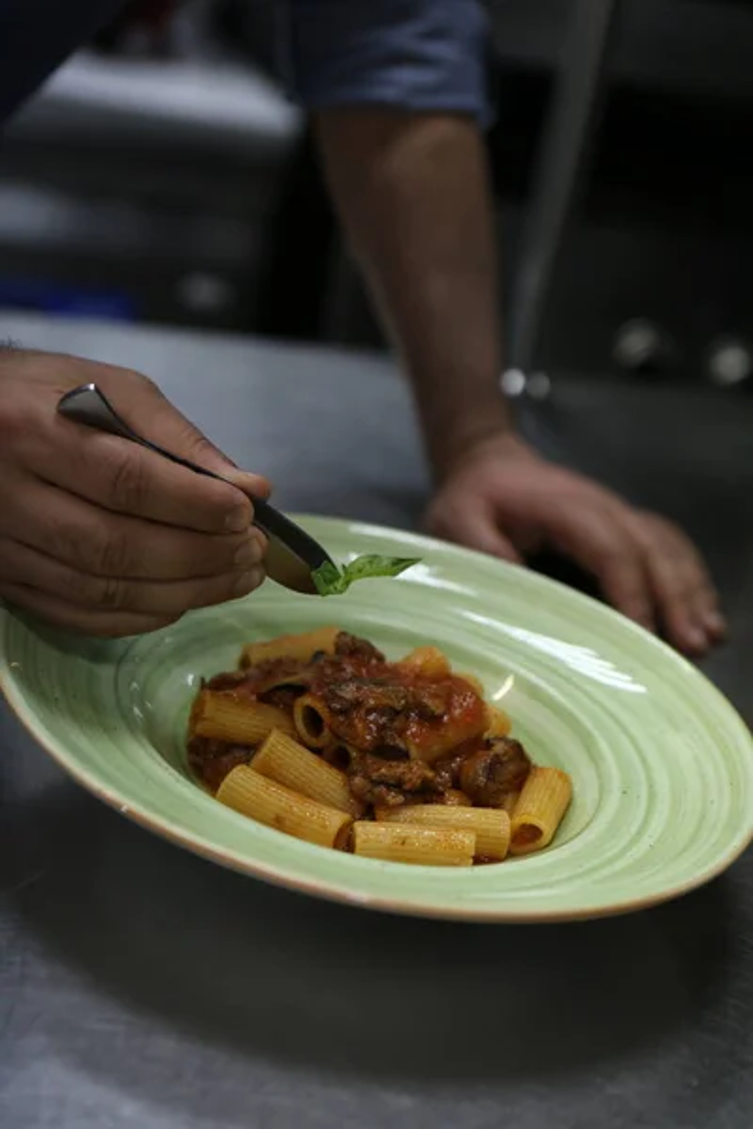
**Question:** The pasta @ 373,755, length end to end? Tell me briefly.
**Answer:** About 14 cm, I think.

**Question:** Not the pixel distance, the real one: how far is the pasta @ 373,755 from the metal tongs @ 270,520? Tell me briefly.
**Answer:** Around 9 cm.

